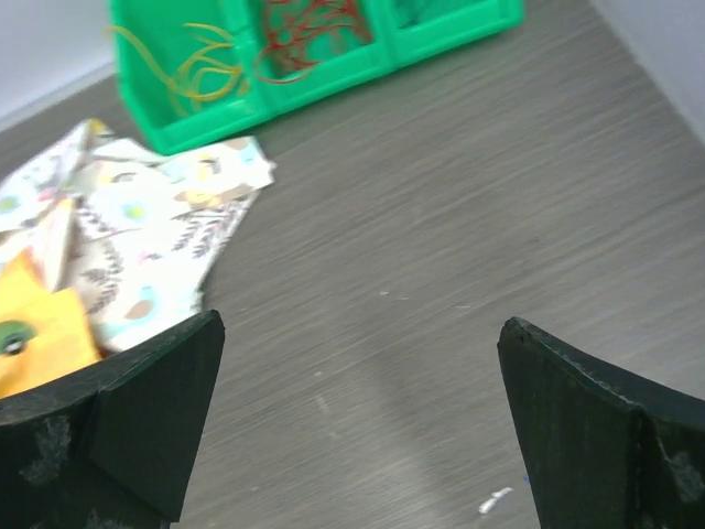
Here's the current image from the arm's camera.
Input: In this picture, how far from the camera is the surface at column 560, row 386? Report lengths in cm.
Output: 10.1 cm, roughly.
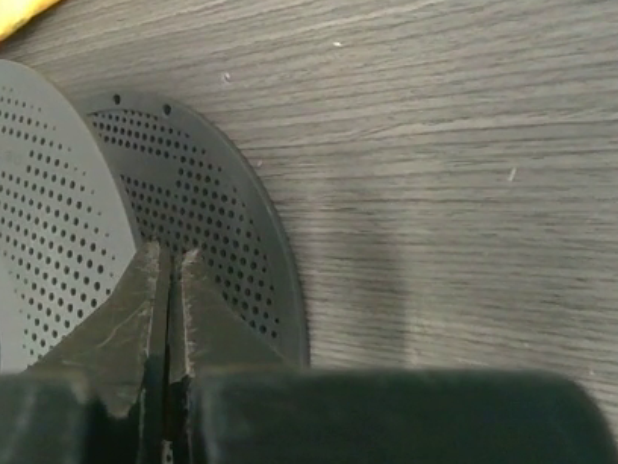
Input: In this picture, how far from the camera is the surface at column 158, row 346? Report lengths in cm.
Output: 8.9 cm, roughly.
